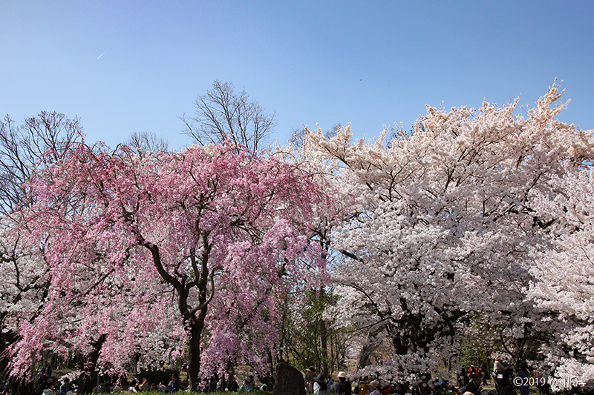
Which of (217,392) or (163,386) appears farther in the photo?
(163,386)

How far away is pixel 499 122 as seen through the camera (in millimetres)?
12211

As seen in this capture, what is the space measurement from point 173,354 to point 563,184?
9.89 metres

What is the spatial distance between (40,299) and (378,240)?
11.1m

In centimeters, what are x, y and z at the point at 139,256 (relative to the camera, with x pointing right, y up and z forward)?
(-298, -113, 727)

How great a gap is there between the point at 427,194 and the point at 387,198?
4.35 feet

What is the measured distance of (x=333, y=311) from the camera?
1204cm

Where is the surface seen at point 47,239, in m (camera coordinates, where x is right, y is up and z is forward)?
(-5.78, -0.96, 8.88)

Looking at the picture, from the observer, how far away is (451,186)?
42.6 feet

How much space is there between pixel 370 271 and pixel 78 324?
9.32 metres

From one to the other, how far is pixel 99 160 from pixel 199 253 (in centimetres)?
258

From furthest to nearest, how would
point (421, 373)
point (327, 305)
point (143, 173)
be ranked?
point (327, 305) > point (421, 373) > point (143, 173)

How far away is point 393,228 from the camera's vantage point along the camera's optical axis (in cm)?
1088

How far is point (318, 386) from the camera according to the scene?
8992mm

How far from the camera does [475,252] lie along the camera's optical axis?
10344mm

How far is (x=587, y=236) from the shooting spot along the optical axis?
7719mm

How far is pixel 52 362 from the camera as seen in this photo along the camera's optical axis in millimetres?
26031

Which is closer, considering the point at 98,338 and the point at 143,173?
the point at 143,173

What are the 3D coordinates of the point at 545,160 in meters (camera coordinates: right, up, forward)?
(8.05, 1.20, 12.41)

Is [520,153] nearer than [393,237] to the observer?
No

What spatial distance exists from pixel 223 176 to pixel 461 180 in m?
8.93

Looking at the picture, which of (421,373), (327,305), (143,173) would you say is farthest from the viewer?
(327,305)

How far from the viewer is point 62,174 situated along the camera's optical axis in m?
7.32
